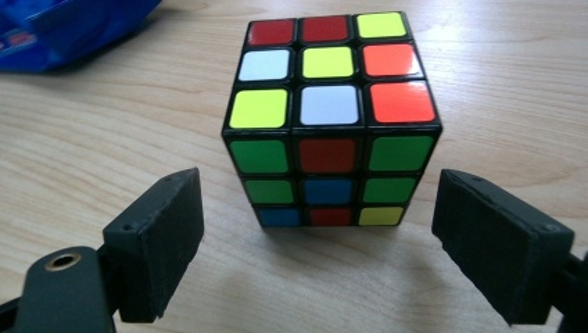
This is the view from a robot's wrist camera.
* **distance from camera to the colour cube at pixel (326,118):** 7.7 centimeters.
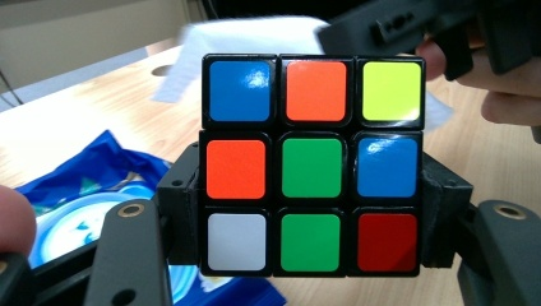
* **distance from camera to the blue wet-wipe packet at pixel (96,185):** 23.2 centimeters.
